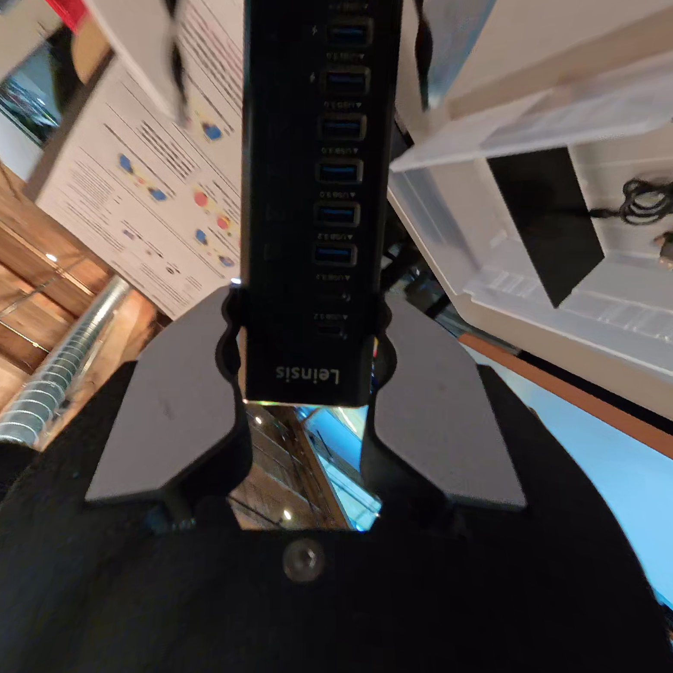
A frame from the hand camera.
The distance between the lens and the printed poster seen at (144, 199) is 474 mm.
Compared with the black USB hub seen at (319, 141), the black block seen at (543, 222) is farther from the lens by 237 mm.
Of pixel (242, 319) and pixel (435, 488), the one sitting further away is pixel (242, 319).
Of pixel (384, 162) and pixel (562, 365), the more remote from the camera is pixel (562, 365).
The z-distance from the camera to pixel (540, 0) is 260 mm.
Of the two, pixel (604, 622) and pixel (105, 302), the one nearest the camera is pixel (604, 622).
